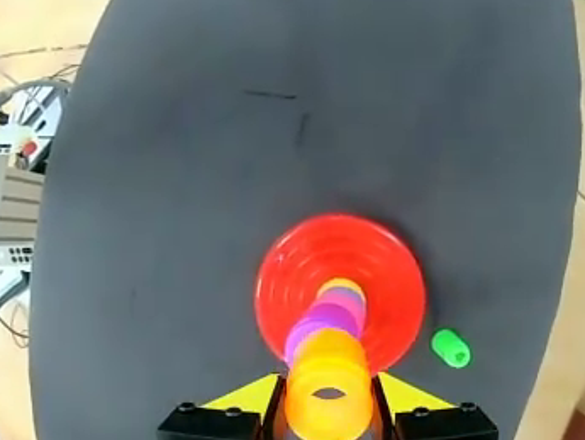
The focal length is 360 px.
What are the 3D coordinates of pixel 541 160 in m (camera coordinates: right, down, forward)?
(0.278, -0.074, 0.333)

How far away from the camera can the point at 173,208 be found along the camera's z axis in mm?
393

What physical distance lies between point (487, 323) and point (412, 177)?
0.587ft

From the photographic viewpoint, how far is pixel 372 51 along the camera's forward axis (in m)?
0.37

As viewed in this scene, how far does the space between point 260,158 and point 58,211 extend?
0.978 ft

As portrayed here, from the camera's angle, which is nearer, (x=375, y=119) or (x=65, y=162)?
(x=375, y=119)

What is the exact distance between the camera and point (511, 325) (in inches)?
12.97

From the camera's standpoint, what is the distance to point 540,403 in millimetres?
983

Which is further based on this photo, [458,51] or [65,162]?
[65,162]

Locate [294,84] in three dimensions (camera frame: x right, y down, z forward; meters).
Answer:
(-0.001, -0.150, 0.379)

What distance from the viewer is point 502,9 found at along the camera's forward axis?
1.133ft

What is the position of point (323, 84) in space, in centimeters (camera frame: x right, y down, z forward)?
(3.0, -14.9, 37.4)

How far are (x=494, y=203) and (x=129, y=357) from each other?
467 millimetres

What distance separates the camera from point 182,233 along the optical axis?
39.0 cm

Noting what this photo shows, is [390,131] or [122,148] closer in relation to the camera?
[390,131]

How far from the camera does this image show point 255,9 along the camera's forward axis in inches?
15.42

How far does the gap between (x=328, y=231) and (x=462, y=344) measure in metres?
0.17

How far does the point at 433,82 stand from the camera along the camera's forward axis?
35.6cm

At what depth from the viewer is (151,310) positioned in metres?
0.39

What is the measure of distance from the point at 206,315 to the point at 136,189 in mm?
169

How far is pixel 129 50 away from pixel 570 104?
57.3cm
